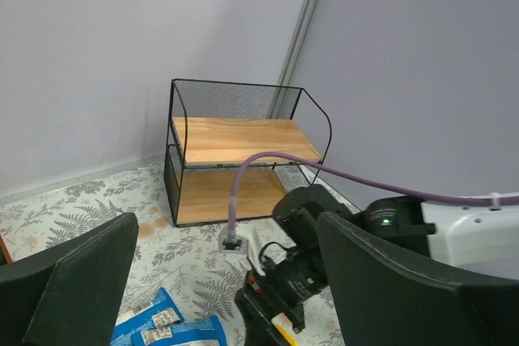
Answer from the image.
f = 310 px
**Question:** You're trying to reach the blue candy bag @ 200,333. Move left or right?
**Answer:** left

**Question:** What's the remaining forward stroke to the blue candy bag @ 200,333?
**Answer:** approx. 3.6 cm

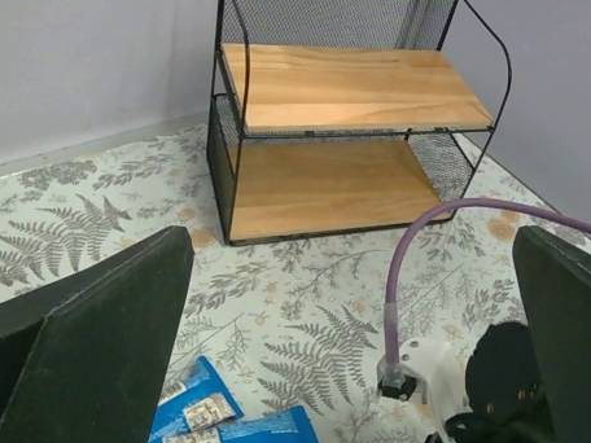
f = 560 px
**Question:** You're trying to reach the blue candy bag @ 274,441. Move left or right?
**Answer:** left

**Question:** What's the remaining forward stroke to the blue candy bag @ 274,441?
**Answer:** approx. 3.6 cm

